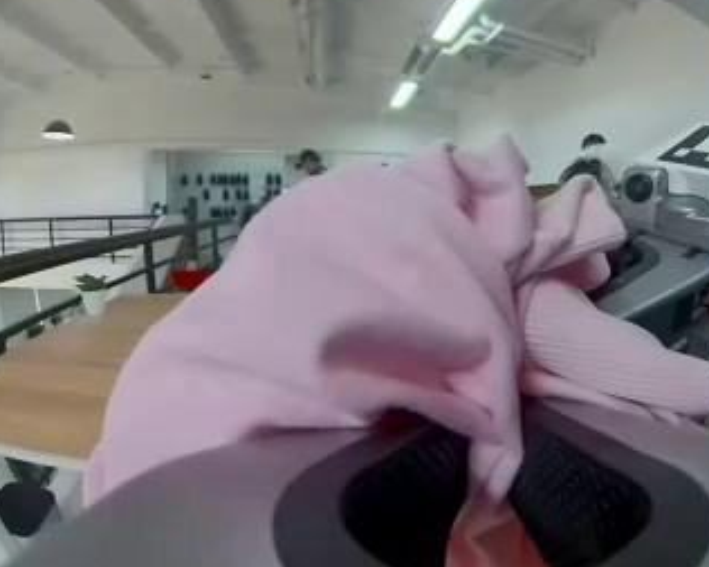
farther of point (387, 339) and point (537, 57): point (537, 57)
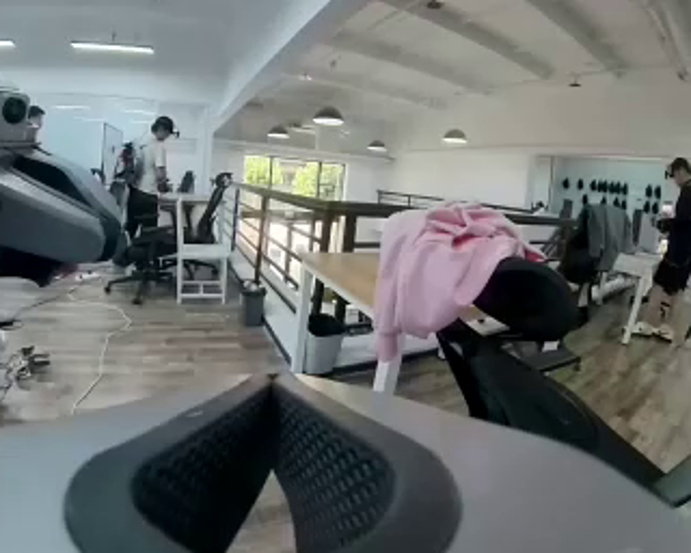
farther of point (186, 91) and point (480, 266): point (186, 91)
